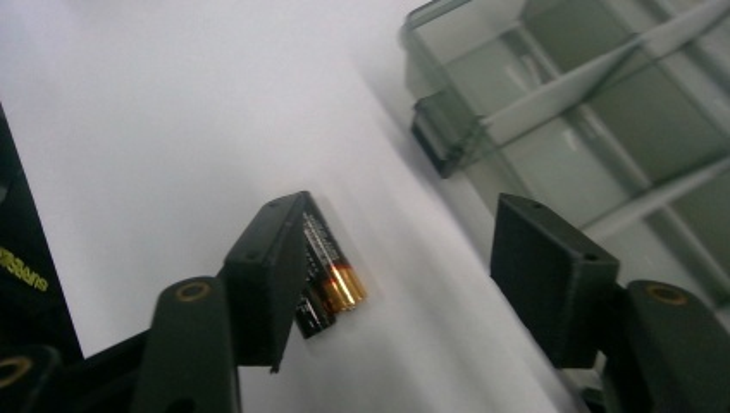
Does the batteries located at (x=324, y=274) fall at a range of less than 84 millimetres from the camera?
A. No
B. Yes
A.

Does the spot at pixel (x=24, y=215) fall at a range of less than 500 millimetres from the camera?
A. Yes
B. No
A.

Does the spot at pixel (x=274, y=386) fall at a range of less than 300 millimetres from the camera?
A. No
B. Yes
B.

